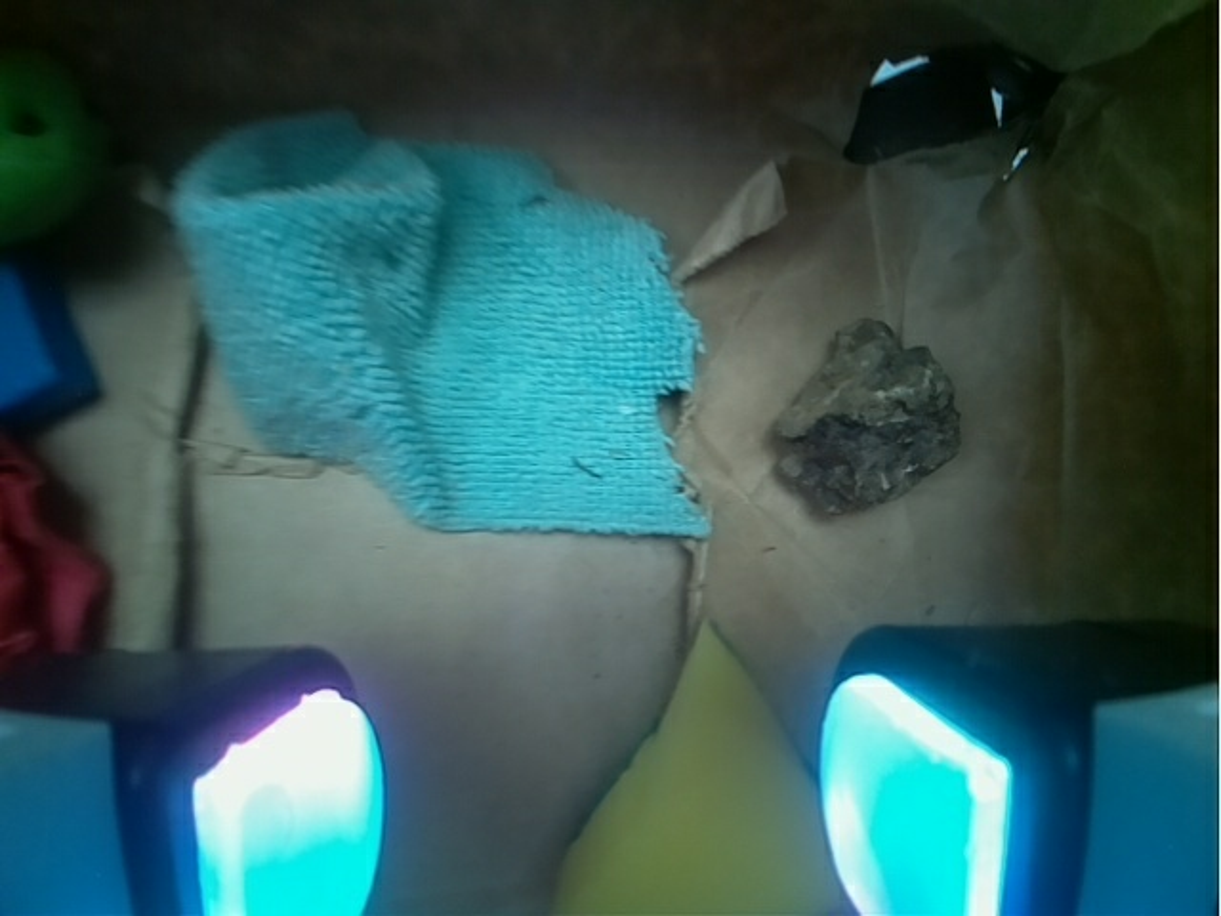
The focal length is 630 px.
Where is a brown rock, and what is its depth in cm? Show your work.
Location: (869, 416)
Edge pixels: (805, 385), (932, 472)
Span in the image = √((932 − 805)² + (472 − 385)²) = 154 px
Actual span ≈ 3.0 cm
Depth = focal length × actual span ÷ span in the image = 630 × 3.0 ÷ 154 = 12.3 cm
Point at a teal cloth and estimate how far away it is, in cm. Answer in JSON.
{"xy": [439, 325], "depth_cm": 13.1}
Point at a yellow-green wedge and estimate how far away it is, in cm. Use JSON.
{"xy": [695, 811], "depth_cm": 10.3}
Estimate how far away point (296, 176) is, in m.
0.11
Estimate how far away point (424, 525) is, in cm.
13.3
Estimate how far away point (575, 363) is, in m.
0.13
